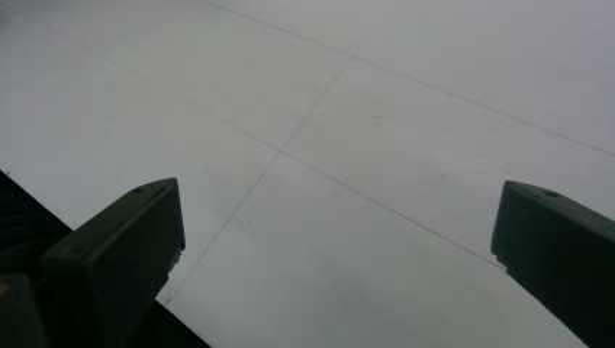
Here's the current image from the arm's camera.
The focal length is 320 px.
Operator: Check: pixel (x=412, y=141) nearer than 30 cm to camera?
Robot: yep
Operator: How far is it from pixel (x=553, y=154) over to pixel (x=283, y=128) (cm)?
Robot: 16.3 cm
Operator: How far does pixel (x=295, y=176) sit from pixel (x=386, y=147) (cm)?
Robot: 5.9 cm
